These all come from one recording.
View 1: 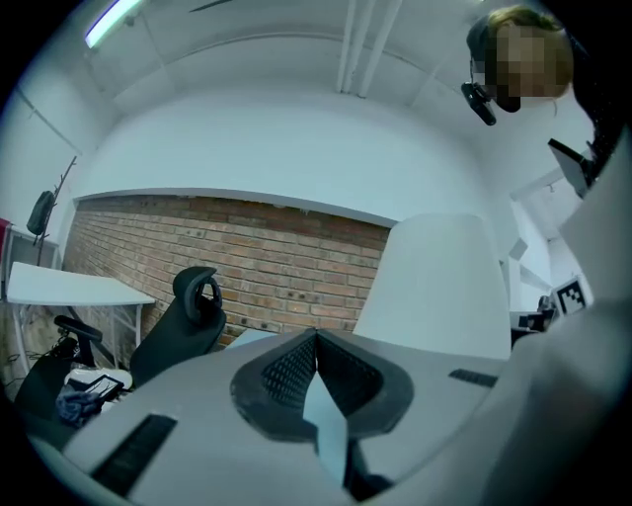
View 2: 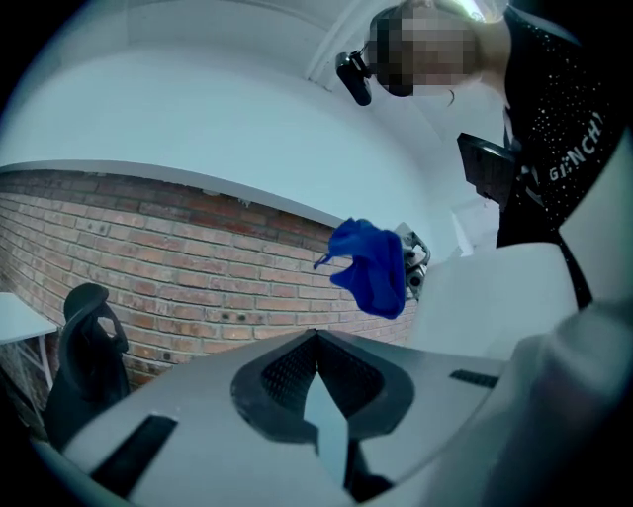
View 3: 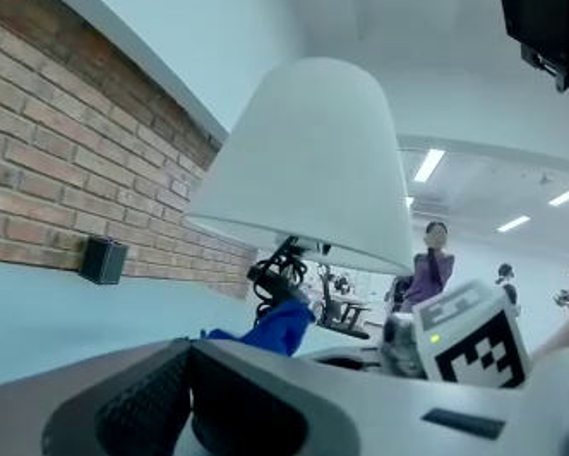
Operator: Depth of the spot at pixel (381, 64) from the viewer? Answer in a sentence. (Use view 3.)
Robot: The spot at pixel (381, 64) has a depth from the camera of 237.6 cm.
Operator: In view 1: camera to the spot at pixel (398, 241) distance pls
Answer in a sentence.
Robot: The scene depth at the spot at pixel (398, 241) is 16.8 cm.
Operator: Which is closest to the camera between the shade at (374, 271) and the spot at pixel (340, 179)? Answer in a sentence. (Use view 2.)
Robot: Of the two, the shade at (374, 271) and the spot at pixel (340, 179), the one nearest the camera is the shade at (374, 271).
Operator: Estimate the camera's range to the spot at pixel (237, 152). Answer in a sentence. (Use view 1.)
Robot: Along the camera's viewing axis, the spot at pixel (237, 152) is 74.6 cm out.
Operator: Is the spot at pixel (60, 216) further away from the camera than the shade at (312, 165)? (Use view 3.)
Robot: Yep.
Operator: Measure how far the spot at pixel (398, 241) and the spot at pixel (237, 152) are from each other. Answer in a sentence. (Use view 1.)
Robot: The vector from the spot at pixel (398, 241) to the spot at pixel (237, 152) has a length of 102.2 cm.
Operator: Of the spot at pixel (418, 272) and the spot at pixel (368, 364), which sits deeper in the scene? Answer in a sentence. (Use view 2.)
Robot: Of the spot at pixel (418, 272) and the spot at pixel (368, 364), the one farther from the camera is the spot at pixel (418, 272).
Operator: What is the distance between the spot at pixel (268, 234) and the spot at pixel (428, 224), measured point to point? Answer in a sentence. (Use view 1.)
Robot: A string stretched from the spot at pixel (268, 234) to the spot at pixel (428, 224) would measure 77.9 cm.
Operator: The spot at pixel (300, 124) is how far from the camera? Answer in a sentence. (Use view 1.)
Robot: From where the picture was taken, the spot at pixel (300, 124) is about 84.7 cm away.
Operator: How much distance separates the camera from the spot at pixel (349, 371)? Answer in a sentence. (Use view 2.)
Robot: The distance between the lens and the spot at pixel (349, 371) is 7.1 cm.
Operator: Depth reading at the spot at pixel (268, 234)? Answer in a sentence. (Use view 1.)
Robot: The depth of the spot at pixel (268, 234) is 80.9 cm.
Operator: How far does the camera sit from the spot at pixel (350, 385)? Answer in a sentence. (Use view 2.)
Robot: The distance from the camera to the spot at pixel (350, 385) is 6.8 cm.
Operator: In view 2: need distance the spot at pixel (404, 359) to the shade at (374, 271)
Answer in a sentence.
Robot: A straight line from the spot at pixel (404, 359) to the shade at (374, 271) would be 12.1 cm long.
